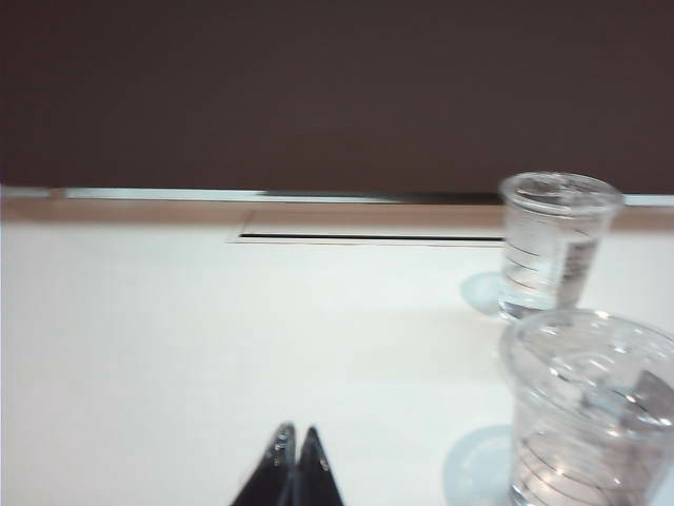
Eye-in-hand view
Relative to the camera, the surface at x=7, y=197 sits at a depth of 782 mm.
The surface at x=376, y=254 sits 588 mm from the camera.
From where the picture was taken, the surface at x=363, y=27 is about 617 mm away.
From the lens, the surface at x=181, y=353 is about 411 mm away.
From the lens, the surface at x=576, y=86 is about 640 mm away.
